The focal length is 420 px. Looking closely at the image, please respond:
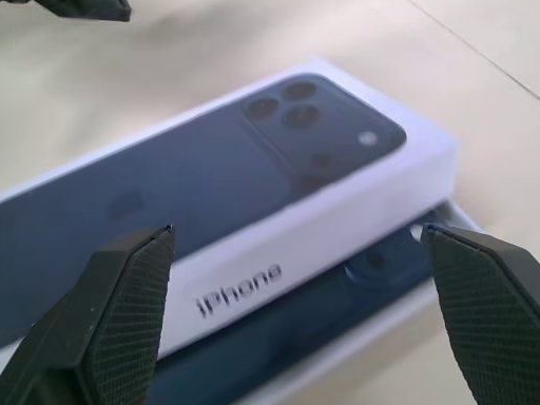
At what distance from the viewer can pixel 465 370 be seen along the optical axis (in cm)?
8.3

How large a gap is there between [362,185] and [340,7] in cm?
18.4

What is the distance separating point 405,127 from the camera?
161 mm

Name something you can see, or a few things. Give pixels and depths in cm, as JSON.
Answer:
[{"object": "white box", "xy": [351, 349], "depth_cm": 14.4}]

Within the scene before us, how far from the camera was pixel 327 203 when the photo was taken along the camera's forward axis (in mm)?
134

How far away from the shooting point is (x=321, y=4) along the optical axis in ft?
0.919

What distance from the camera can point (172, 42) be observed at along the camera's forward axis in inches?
10.67

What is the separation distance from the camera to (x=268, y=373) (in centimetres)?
14.0

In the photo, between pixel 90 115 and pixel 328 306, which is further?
pixel 90 115

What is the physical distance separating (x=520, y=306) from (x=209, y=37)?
0.824ft

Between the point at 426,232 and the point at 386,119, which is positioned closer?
the point at 426,232

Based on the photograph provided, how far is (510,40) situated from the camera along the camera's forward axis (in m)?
0.241

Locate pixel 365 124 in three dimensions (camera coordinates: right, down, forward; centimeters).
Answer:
(3.6, -2.9, 15.9)

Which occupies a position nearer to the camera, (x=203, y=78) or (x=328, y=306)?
(x=328, y=306)

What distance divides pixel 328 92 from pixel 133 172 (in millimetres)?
86

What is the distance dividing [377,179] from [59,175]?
122mm

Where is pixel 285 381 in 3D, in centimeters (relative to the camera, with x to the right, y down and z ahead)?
(0.5, 6.1, 14.0)

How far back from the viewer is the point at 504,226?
170mm
